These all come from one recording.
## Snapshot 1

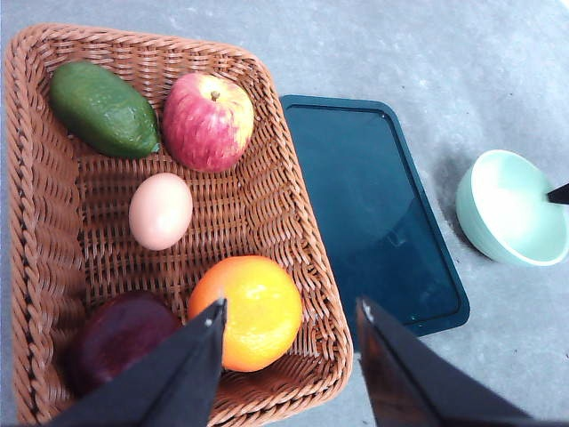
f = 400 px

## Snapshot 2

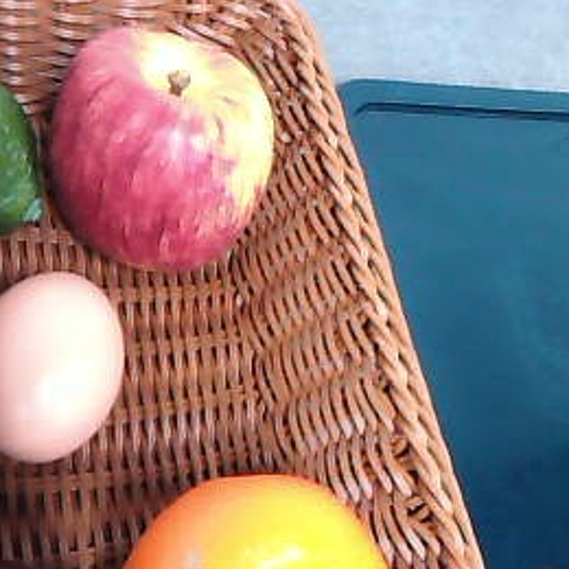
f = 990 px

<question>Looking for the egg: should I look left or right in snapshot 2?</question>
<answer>left</answer>
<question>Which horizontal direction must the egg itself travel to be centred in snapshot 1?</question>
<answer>right</answer>
